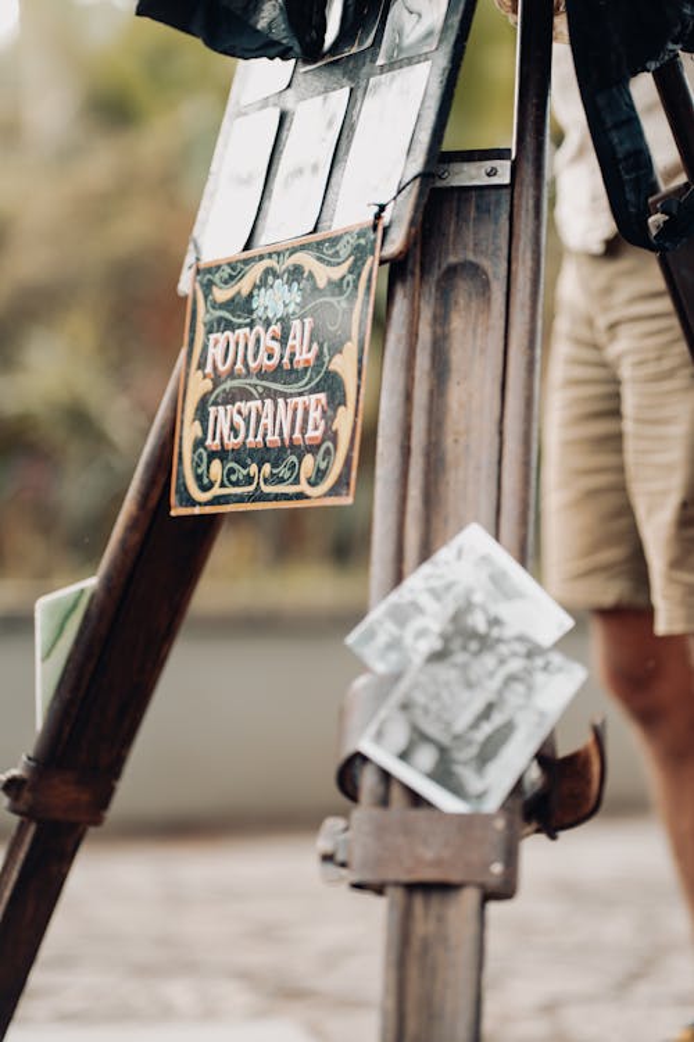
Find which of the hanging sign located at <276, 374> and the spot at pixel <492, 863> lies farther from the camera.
the hanging sign located at <276, 374>

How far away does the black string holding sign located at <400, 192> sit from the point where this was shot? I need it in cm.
roughly 182.2 centimetres

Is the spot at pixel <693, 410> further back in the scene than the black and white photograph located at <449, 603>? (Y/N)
Y

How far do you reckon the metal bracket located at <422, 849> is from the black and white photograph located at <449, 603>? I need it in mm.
roughly 167 millimetres

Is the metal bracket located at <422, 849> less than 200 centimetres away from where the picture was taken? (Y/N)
Y

